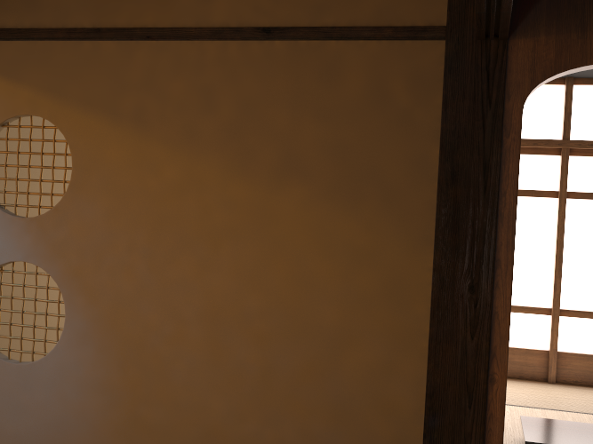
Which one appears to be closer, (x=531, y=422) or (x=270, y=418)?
(x=270, y=418)

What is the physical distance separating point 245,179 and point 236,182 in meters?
0.04

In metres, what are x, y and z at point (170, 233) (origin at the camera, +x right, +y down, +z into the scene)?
(-0.49, 0.04, 3.04)

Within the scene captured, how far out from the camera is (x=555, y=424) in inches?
194

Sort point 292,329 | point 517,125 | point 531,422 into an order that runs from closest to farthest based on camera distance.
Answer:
point 517,125 < point 292,329 < point 531,422

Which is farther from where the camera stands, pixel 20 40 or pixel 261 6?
pixel 20 40

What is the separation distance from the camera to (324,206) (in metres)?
2.90

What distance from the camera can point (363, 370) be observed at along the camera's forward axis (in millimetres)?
2873

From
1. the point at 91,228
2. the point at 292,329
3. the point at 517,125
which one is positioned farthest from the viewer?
the point at 91,228

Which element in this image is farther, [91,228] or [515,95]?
[91,228]

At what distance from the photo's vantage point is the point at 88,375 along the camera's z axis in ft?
10.3

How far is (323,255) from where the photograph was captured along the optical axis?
290cm

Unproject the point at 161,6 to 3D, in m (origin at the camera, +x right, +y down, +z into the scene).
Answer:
(-0.52, -0.83, 3.04)

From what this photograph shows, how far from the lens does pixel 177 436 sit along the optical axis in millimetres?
3041

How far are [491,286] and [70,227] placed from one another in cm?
164

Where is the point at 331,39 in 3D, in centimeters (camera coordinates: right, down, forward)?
(13, -67, 288)

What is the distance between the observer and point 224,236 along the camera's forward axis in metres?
2.99

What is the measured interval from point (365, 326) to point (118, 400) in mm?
1032

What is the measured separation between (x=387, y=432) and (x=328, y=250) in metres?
0.69

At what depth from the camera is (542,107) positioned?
35.7 ft

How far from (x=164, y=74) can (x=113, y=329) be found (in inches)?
40.2

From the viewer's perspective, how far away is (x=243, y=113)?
2.97m

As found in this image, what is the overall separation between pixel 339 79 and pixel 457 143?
49 cm
